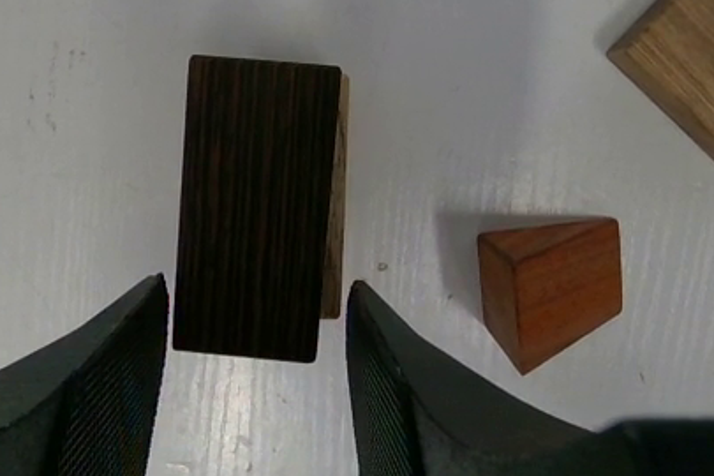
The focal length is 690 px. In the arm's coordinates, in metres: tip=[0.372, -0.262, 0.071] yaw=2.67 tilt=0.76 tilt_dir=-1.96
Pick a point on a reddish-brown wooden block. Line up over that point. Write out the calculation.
Reddish-brown wooden block: at (549, 277)
Where the gripper would land: (253, 294)
Error right in the image ≈ 0.072 m
Error up in the image ≈ -0.002 m
Image right, in the arm's axes = (cos(yaw), sin(yaw)) = (cos(2.67), sin(2.67)) = (-0.891, 0.454)
Image up, in the arm's axes = (-sin(yaw), cos(yaw)) = (-0.454, -0.891)
Move = error right × image right + error up × image up = 0.072 × (-0.891, 0.454) + (-0.002) × (-0.454, -0.891) = (-0.063, 0.034) m
Target = tip + move = (0.372, -0.262) + (-0.063, 0.034) = (0.309, -0.228) m
Length of the move = √((-0.063)² + 0.034²) = 0.072 m
Lined up to begin with (within 0.02 m)? 0.072 ≥ 0.02, so no
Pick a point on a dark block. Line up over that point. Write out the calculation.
Dark block: at (258, 163)
Where the gripper would land: (253, 294)
Error right in the image ≈ 0.002 m
Error up in the image ≈ 0.029 m
Image right, in the arm's axes = (cos(yaw), sin(yaw)) = (cos(2.67), sin(2.67)) = (-0.891, 0.454)
Image up, in the arm's axes = (-sin(yaw), cos(yaw)) = (-0.454, -0.891)
Move = error right × image right + error up × image up = 0.002 × (-0.891, 0.454) + 0.029 × (-0.454, -0.891) = (-0.015, -0.025) m
Target = tip + move = (0.372, -0.262) + (-0.015, -0.025) = (0.357, -0.287) m
Length of the move = √((-0.015)² + (-0.025)²) = 0.029 m
Lined up to begin with (within 0.02 m)? 0.029 ≥ 0.02, so no
